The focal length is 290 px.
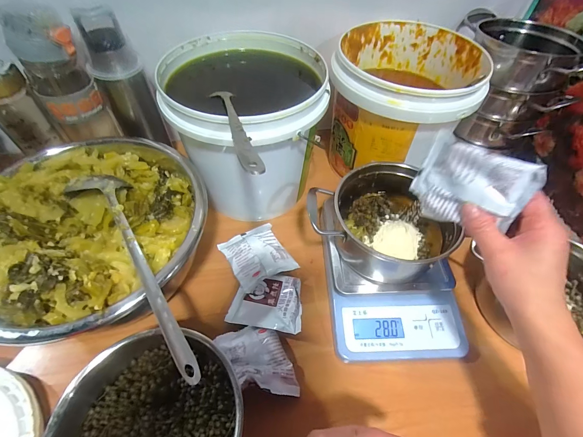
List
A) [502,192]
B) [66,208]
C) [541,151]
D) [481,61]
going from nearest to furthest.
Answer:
[502,192], [66,208], [481,61], [541,151]

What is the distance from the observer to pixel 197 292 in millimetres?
401

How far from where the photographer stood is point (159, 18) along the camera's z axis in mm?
462

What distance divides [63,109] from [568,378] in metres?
0.619

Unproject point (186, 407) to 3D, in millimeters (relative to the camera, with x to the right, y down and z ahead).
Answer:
(-105, 188, 292)

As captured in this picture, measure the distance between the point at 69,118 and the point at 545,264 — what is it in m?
0.581

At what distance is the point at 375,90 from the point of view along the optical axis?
0.363 m

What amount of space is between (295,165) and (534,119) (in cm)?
39.4

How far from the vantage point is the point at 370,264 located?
36.6 centimetres

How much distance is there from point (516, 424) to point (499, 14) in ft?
1.985

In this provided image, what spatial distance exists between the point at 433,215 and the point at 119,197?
0.350m

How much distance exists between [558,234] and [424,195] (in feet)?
0.360

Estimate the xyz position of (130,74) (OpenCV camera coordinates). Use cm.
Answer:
(-21.4, -19.1, 39.0)

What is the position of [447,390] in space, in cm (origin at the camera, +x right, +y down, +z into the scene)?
(17.7, 19.4, 33.2)

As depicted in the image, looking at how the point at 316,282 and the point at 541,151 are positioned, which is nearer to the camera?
the point at 316,282

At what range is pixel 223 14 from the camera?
51.4 centimetres

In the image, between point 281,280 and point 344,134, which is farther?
point 344,134

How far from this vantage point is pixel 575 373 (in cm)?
21.5

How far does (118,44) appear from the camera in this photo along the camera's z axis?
368 millimetres

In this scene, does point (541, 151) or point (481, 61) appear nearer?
point (481, 61)

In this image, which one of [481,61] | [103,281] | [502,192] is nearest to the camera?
[502,192]

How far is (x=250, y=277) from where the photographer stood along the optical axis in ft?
1.297

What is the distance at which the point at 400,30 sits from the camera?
47.5 centimetres
